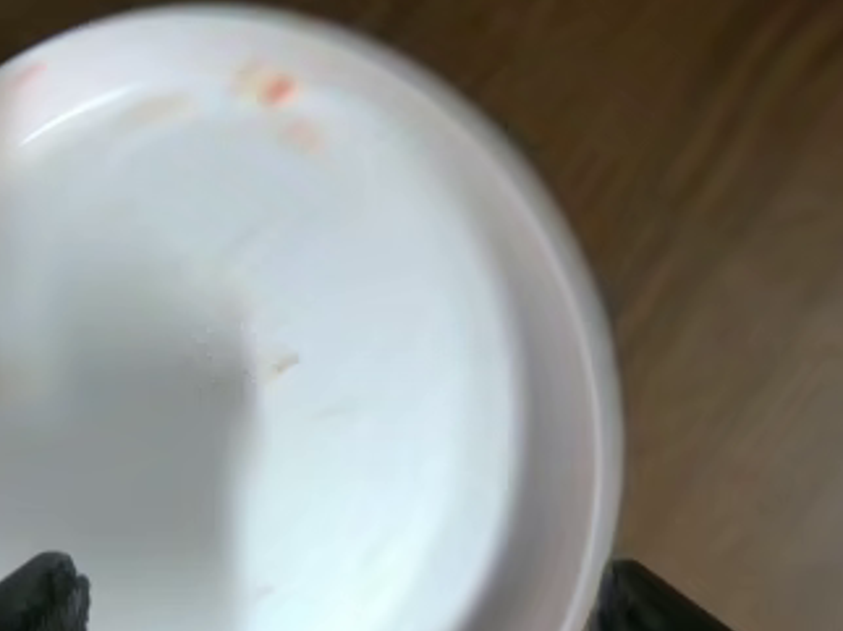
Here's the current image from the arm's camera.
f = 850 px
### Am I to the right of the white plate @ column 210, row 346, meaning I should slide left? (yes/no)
yes

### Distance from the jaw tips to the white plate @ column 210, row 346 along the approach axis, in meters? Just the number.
0.102

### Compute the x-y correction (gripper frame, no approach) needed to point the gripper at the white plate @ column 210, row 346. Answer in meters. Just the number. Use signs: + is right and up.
-0.029, -0.023

